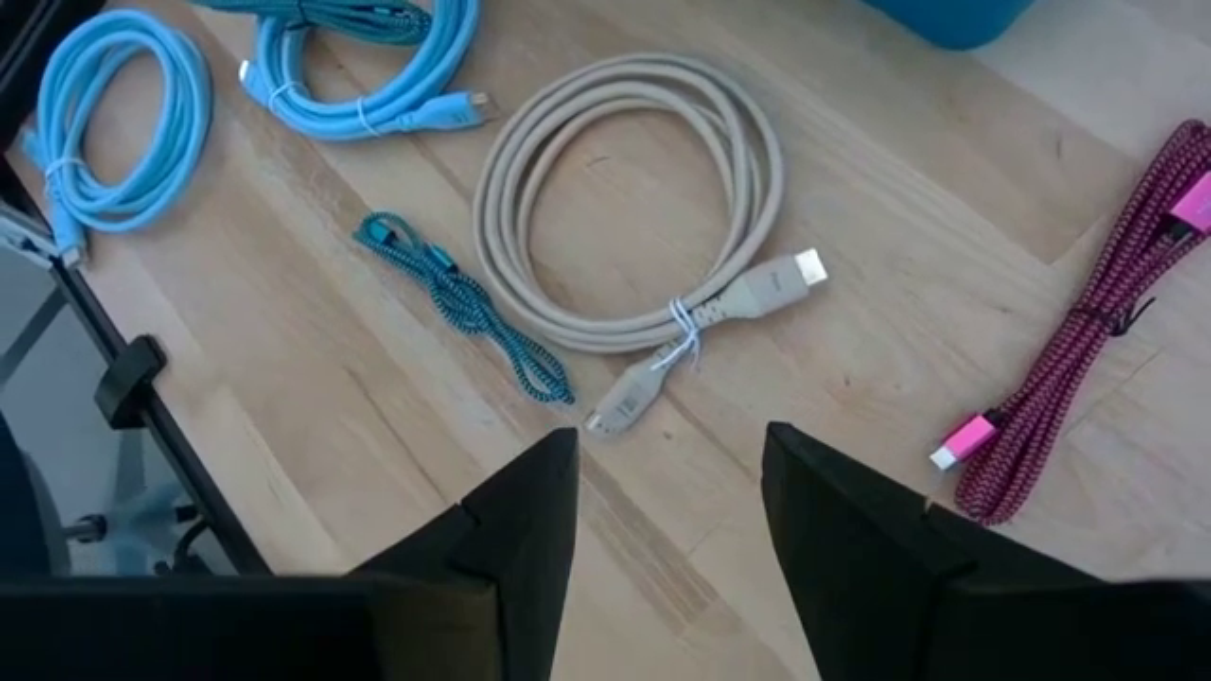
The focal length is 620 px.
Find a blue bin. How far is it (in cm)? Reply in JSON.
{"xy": [969, 31], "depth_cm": 23.6}
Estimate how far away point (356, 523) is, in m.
0.33
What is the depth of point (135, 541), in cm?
136.3
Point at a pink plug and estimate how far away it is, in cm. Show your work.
Location: (977, 432)
Opposite edges: (937, 464), (989, 420)
Size in the image = √((989 − 937)² + (464 − 420)²) = 68 px
Real size ≈ 2.5 cm
Depth = focal length × real size ÷ size in the image = 620 × 2.5 ÷ 68 = 22.8 cm
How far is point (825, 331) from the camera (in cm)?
26.1
